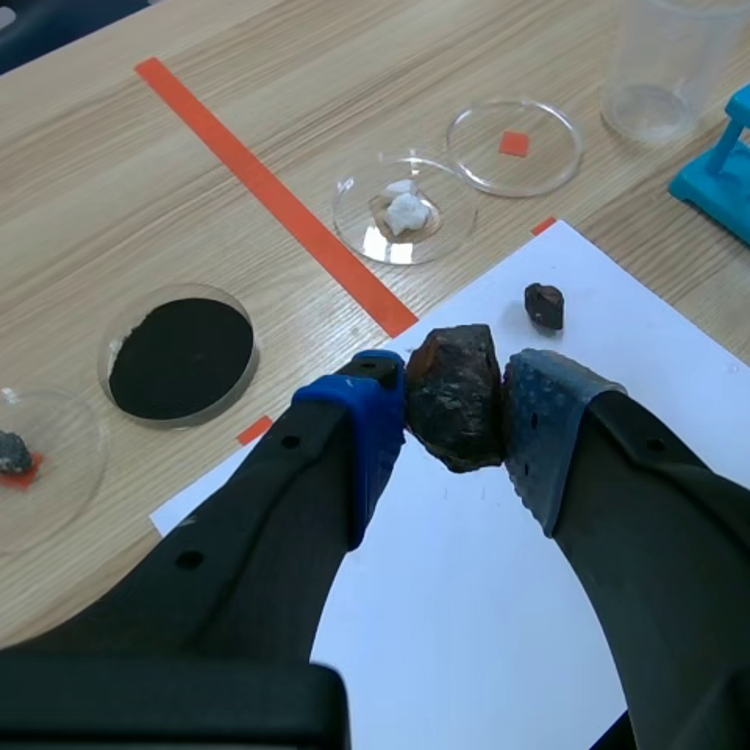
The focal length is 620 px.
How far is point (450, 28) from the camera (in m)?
0.489
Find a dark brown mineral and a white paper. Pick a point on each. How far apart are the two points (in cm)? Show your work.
Dark brown mineral: at (453, 374), depth ~ 13.4 cm
White paper: at (461, 633), depth ~ 27.8 cm
Difference in the image plane ~ 11.6 cm
Depth difference = 27.8 - 13.4 = 14.4 cm
Total distance = sqrt(difference in the image plane**2 + depth difference**2) = sqrt(11.6**2 + 14.4**2) = 18.5 cm
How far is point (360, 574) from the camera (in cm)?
29.1
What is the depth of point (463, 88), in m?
0.454
